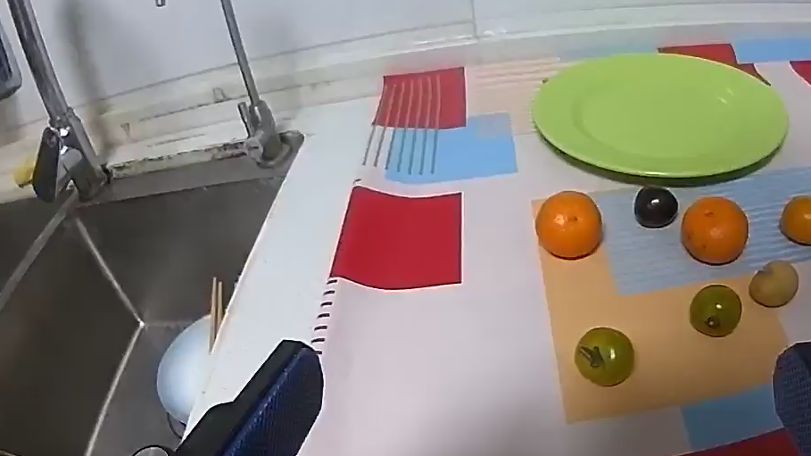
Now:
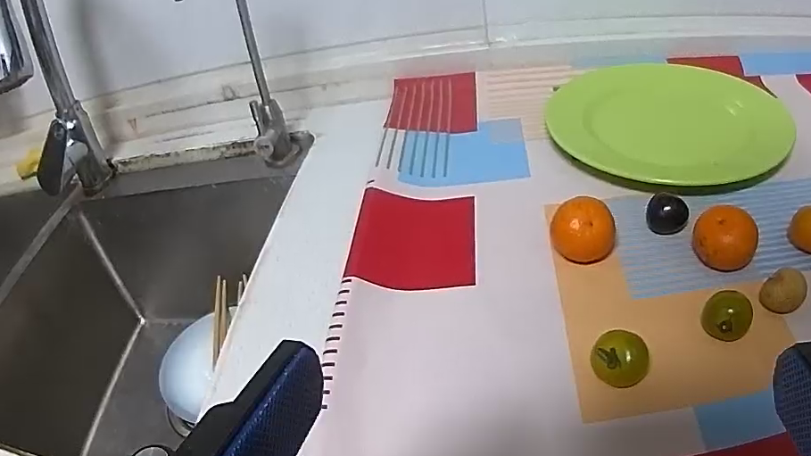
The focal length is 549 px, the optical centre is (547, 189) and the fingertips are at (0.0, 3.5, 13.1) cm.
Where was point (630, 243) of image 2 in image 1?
[617, 237]
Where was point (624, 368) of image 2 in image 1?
[608, 367]
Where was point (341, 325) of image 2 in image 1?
[326, 326]
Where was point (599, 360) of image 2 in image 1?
[583, 358]
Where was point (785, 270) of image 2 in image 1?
[776, 263]
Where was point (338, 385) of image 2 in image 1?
[327, 387]
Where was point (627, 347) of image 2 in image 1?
[611, 345]
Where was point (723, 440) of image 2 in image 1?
[709, 439]
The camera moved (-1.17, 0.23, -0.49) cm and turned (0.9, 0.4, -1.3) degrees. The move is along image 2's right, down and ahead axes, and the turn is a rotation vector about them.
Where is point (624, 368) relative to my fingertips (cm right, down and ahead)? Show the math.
Same point in image 1: (608, 367)
Lens distortion: small
Without the rotation = (608, 367) rotated by (-0.9, -0.4, 1.3) degrees = (600, 378)
Parallax in x = 600 - 624 = -24 px
Pixels from centre = 600 - 547 = 53 px
Depth = (focal length * move right - pixels from centre * move ahead) / parallax = (549 * (-1.17) - 53 * (-0.49)) / (-24) = (-642.33 - (-25.97)) / (-24) = -616.36 / (-24) = 25.7 cm
Right of the camera ≈ 3.8 cm
Down from the camera ≈ 8.8 cm
Offset = (right, down, depth) - fingertips = (3.8, 8.8, 25.7) - (0.0, 3.5, 13.1) = (3.8, 5.3, 12.6) cm
Between the fingers? no
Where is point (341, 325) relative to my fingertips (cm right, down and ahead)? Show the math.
Same point in image 1: (326, 326)
Lens distortion: too large to triangulate
Depth by eye ≈ 28.4 cm
Right of the camera ≈ -11.5 cm
Down from the camera ≈ 7.5 cm
Offset = (right, down, depth) - fingertips = (-11.5, 7.5, 28.4) - (0.0, 3.5, 13.1) = (-11.5, 4.0, 15.3) cm
Between the fingers? no
